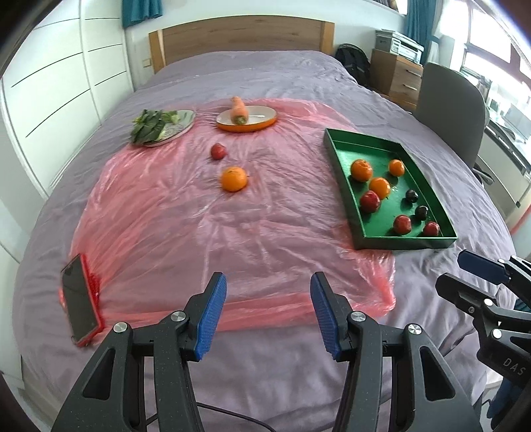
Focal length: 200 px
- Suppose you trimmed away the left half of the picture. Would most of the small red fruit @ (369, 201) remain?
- Yes
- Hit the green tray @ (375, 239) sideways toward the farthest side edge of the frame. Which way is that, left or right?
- Left
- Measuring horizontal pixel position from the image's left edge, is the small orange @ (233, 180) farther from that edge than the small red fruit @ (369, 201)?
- No
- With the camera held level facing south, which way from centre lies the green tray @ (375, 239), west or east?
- West
